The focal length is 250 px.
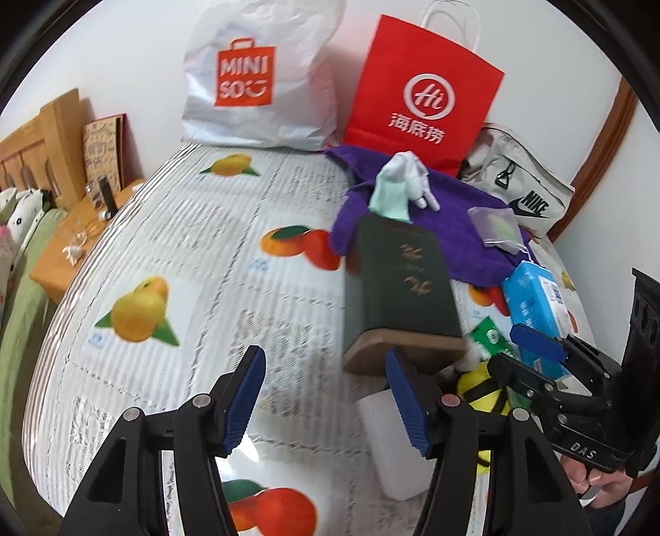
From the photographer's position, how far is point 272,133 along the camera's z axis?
313 mm

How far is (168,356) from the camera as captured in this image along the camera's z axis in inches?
6.26

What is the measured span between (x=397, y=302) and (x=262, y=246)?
5.67 inches

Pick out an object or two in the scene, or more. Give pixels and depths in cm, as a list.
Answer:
- white block (391, 445): 13.3 cm
- book (399, 280): 17.1 cm

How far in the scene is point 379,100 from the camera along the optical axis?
1.059ft

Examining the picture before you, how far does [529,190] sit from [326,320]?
512 mm

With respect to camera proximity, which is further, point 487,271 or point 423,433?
point 487,271

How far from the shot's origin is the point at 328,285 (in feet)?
0.76

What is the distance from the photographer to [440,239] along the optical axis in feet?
1.02

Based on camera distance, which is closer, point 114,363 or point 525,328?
point 114,363

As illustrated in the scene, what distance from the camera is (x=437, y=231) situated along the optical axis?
321 millimetres

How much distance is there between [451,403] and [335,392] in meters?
0.12

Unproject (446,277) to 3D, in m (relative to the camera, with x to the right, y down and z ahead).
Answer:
(0.096, -0.007, 0.186)

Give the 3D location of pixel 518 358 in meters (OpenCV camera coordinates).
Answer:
(0.238, 0.089, 0.236)

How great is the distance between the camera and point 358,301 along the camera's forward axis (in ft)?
0.56

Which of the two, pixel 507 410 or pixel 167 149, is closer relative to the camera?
pixel 507 410

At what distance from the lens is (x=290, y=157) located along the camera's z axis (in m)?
0.35

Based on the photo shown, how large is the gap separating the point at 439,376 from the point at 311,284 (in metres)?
0.14
